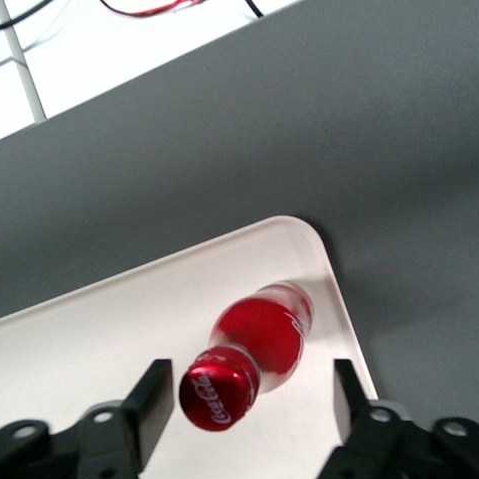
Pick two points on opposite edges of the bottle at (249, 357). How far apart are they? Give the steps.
Real size ≈ 4.2 cm
Edge pixels: (215, 323), (278, 386)
Size in pixels = √((278 − 215)² + (386 − 323)²) = 89 px
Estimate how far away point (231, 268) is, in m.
0.321
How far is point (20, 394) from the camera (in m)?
0.344
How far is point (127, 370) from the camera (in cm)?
33.1
